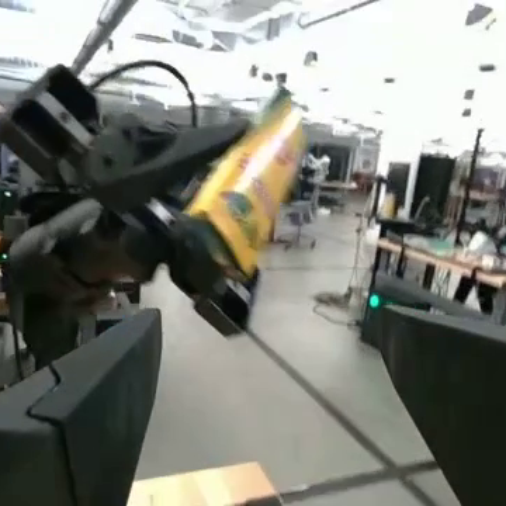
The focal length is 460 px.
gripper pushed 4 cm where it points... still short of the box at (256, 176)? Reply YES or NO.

YES

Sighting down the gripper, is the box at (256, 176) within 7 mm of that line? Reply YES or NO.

NO

